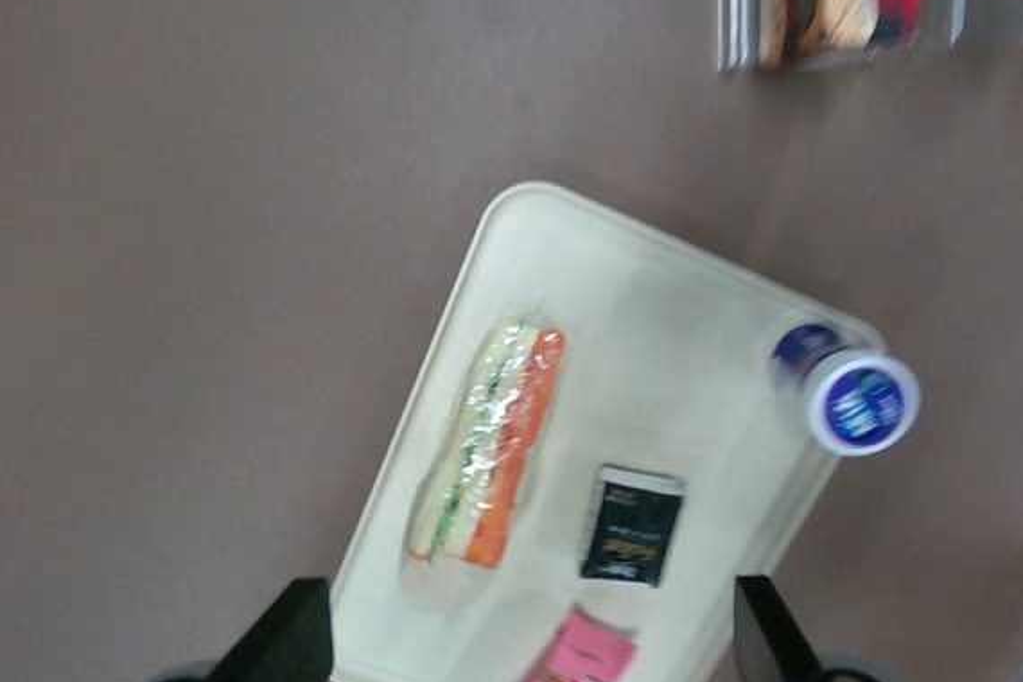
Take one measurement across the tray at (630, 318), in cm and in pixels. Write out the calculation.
Actual size ≈ 26.7 cm
Edge pixels: (402, 417), (768, 568)
Apparent size = √((768 − 402)² + (568 − 417)²) = 396 px
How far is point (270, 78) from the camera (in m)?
0.38
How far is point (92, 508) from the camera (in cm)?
45.3
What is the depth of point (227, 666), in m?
0.11
